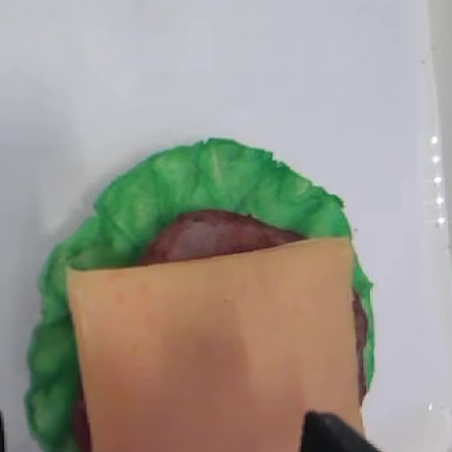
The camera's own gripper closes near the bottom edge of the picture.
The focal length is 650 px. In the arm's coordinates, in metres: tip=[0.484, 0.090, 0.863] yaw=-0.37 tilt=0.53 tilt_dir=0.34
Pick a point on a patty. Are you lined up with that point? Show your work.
Patty: pixel (202, 234)
Spot straight below the gripper: (100, 407)
Gap right in the picture ≈ 0.032 m
Gap up in the picture ≈ 0.040 m
Picture right, in the arm's axes = (cos(yaw), sin(yaw)) = (cos(-0.37), sin(-0.37)) = (0.932, -0.362)
Picture up, in the arm's axes = (-sin(yaw), cos(yaw)) = (0.362, 0.932)
Move = gap right · picture right + gap up · picture up = 0.032 · (0.932, -0.362) + 0.040 · (0.362, 0.932) = (0.044, 0.026) m
Target = tip + move = (0.484, 0.090) + (0.044, 0.026) = (0.528, 0.116) m
Distance to move = √(0.044² + 0.026²) = 0.051 m
Lined up (within 0.02 m)? 0.051 ≥ 0.02, so no
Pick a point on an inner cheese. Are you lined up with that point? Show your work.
Inner cheese: pixel (208, 356)
Spot straight below the gripper: (100, 407)
Gap right in the picture ≈ 0.028 m
Gap up in the picture ≈ 0.010 m
Picture right, in the arm's axes = (cos(yaw), sin(yaw)) = (cos(-0.37), sin(-0.37)) = (0.932, -0.362)
Picture up, in the arm's axes = (-sin(yaw), cos(yaw)) = (0.362, 0.932)
Move = gap right · picture right + gap up · picture up = 0.028 · (0.932, -0.362) + 0.010 · (0.362, 0.932) = (0.030, -0.001) m
Target = tip + move = (0.484, 0.090) + (0.030, -0.001) = (0.514, 0.089) m
Distance to move = √(0.030² + (-0.001)²) = 0.030 m
Lined up (within 0.02 m)? 0.030 ≥ 0.02, so no
